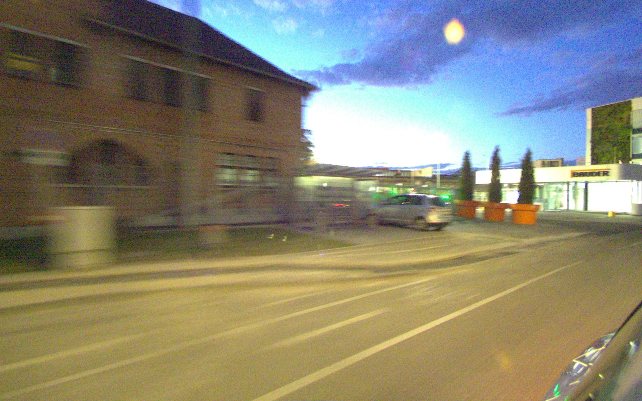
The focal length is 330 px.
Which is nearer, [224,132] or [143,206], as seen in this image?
[143,206]

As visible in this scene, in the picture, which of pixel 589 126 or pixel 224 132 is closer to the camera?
pixel 224 132

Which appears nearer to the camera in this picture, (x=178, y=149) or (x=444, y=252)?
(x=444, y=252)

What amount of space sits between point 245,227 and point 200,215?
7.75 ft

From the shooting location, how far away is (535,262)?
26.7 ft

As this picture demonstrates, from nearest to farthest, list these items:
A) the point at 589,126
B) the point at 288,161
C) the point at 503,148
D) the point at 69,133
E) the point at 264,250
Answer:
1. the point at 264,250
2. the point at 69,133
3. the point at 288,161
4. the point at 503,148
5. the point at 589,126

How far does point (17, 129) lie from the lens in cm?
1004

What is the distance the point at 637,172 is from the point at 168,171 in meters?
42.7

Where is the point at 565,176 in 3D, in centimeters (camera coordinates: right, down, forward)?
(2753, -213, 3677)

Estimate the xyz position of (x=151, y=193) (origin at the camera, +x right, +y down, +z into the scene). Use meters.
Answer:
(-6.29, -0.10, 12.62)

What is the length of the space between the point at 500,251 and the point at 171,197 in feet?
38.1

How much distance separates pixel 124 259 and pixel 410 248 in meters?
7.53

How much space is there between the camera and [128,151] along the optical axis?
12.1m

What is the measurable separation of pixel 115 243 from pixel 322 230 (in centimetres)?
688

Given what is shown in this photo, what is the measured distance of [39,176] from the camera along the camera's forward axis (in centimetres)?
1037

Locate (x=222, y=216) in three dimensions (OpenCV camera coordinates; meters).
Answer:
(-3.76, 0.74, 13.30)

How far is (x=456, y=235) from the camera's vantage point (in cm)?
1338

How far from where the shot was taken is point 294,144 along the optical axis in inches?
665

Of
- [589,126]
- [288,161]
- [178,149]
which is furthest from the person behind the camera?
[589,126]

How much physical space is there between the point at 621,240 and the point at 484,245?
6443 mm

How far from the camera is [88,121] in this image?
36.6 feet

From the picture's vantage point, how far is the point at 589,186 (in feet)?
126

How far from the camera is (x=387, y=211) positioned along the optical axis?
623 inches
